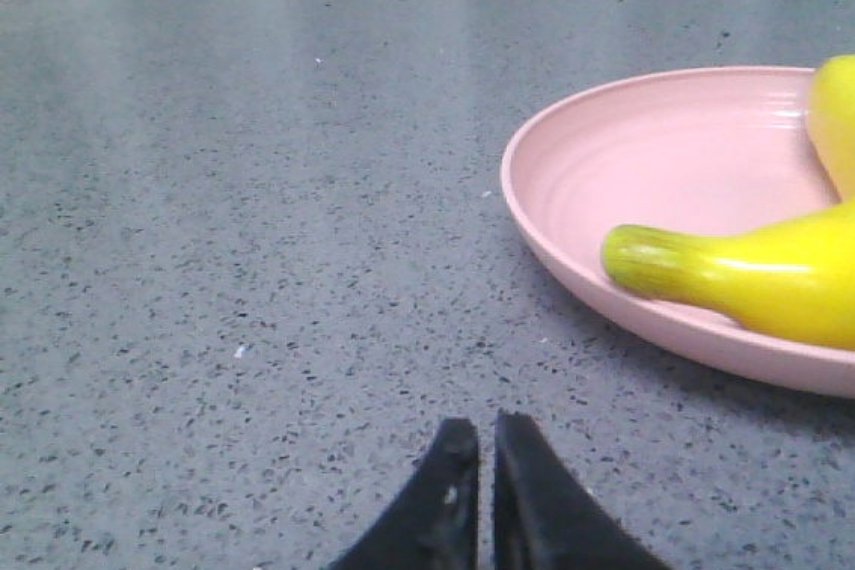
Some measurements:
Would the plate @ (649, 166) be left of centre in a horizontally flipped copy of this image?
Yes.
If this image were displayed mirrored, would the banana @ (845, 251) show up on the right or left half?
Left.
